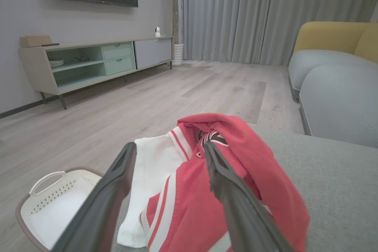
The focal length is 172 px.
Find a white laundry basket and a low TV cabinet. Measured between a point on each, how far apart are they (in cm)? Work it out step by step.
White laundry basket: pixel (50, 203), depth ≈ 55.3 cm
Low TV cabinet: pixel (95, 63), depth ≈ 166.0 cm
Gap across the image ≈ 98.2 cm
Depth gap = 166.0 - 55.3 = 110.7 cm
Total distance = √(gap across the image² + depth gap²) = √(98.2² + 110.7²) = 148.0 cm
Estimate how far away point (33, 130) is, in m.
1.182
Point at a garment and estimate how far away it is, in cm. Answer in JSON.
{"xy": [197, 196], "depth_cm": 14.2}
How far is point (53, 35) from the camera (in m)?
1.540
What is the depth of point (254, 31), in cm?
299.6
